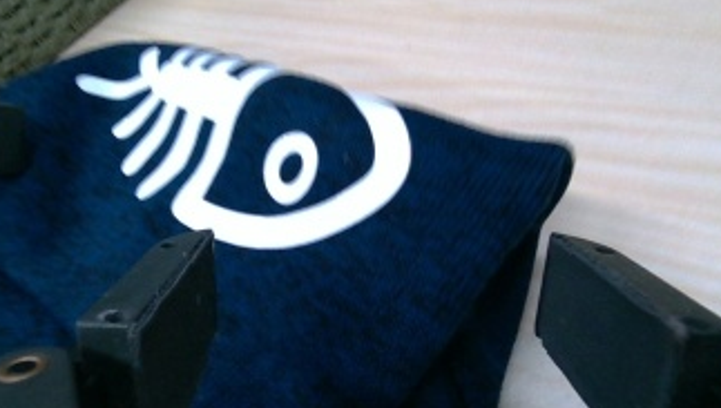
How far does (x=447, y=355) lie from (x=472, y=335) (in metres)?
0.01

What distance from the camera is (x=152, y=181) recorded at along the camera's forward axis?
16.3 cm

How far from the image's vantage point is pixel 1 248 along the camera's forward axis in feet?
0.50

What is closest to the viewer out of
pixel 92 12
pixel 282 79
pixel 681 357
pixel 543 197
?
pixel 681 357

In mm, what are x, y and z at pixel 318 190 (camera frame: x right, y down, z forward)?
(-12, -4, 133)

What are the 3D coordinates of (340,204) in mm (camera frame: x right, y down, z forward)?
(-5, 0, 128)

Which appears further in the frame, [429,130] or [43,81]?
[43,81]

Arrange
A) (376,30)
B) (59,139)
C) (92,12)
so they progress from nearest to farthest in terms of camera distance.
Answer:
(59,139)
(376,30)
(92,12)

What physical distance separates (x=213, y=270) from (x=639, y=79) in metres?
0.19

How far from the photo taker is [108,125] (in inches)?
7.31

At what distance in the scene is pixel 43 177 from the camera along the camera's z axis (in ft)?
0.55

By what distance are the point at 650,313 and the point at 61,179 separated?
18.2 cm

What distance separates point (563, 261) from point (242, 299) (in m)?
0.08

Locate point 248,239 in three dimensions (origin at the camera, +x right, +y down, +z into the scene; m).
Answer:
(-0.032, 0.010, 0.139)

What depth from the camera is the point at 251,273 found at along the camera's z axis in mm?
134

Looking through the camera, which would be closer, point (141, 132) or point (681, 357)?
point (681, 357)

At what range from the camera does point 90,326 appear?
0.06m

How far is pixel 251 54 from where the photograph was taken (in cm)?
27.8

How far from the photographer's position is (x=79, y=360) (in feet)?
0.20

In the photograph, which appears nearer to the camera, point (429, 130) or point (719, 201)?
point (429, 130)

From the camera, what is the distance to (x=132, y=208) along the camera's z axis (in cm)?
15.8

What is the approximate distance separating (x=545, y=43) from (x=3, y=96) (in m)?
0.23

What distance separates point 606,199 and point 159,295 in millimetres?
152
